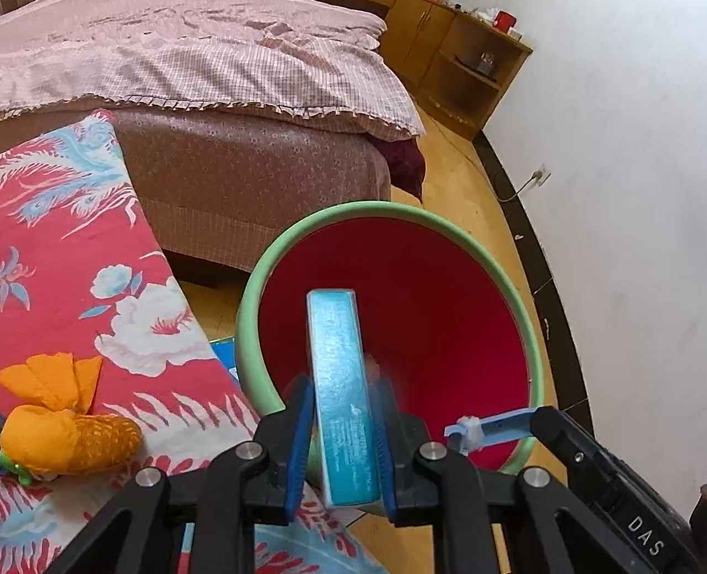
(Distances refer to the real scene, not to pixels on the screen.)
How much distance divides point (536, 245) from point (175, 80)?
1390mm

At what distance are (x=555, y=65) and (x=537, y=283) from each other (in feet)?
4.019

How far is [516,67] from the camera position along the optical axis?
5.259 ft

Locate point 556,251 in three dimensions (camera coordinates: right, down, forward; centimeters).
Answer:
(81.2, -14.9, 117.8)

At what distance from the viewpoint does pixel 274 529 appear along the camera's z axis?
11.1cm

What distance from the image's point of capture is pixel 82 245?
15.6cm

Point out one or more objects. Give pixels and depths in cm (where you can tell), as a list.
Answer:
- carrot toy [60, 431]
- pink-covered bed [187, 57]: 44.9 cm
- red floral cloth [50, 277]
- teal-edged white carton [339, 393]: 11.0 cm

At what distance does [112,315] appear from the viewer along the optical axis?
14.1 centimetres

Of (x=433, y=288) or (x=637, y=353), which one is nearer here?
(x=433, y=288)

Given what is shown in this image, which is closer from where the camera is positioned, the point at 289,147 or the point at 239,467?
the point at 239,467

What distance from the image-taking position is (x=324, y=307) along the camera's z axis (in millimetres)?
131

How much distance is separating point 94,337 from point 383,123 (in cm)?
49.5

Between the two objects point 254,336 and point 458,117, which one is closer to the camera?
point 254,336

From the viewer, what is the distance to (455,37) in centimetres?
180.8

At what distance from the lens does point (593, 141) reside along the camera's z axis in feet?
3.411

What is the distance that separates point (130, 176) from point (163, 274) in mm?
478

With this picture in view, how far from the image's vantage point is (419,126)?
21.84 inches

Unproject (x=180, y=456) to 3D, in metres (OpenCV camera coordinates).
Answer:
(-0.073, 0.071, 0.117)
